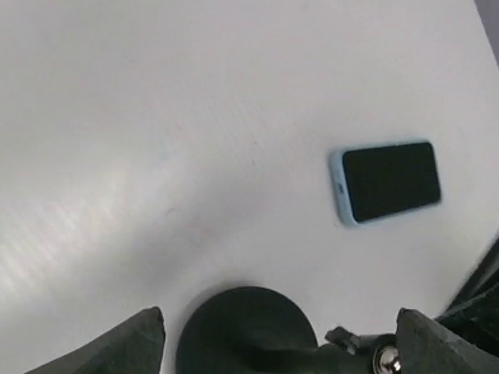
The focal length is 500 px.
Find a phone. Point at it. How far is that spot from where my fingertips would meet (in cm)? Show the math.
Where the fingertips would meet: pixel (278, 318), depth ≈ 14.9 cm
Phone: pixel (390, 180), depth ≈ 49.3 cm
Forward = object depth - fingertip depth = 49.3 - 14.9 = 34.4 cm
Right of the fingertips ≈ 10.6 cm
Down from the fingertips ≈ -9.7 cm
Straight-line distance = √(forward² + right² + down²) = √(34.4² + 10.6² + (-9.7)²) = 37.3 cm
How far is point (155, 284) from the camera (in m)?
0.351
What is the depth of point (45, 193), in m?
0.309
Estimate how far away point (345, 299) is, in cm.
46.4
